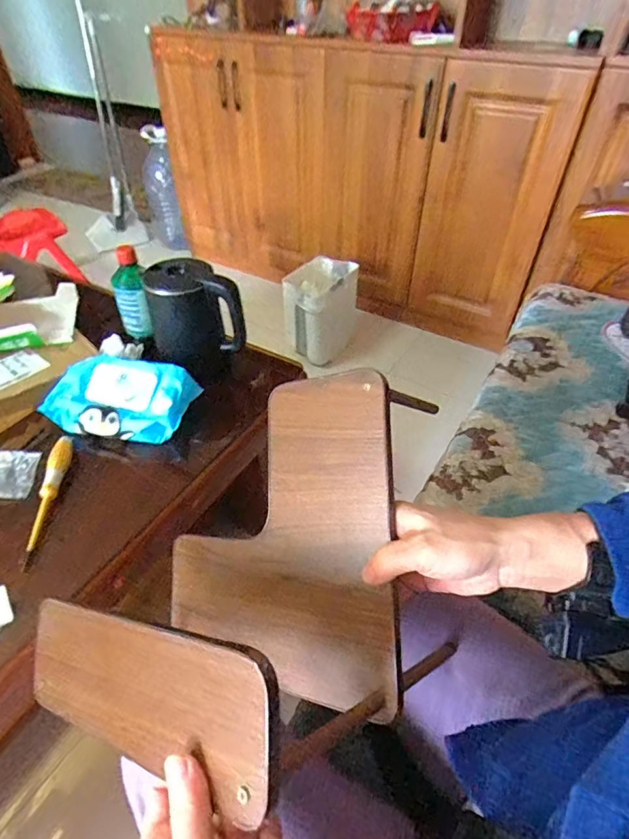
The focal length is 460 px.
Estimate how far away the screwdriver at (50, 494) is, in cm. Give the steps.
Opposite edges: (72, 440), (22, 568)
Physical span across the line of sight ≈ 18.2 cm
Apparent span = sqrt((72 - 22)^2 + (568 - 440)^2) = 137 px
Depth = focal length * physical span / apparent span = 460 * 18.2 / 137 = 61.1 cm
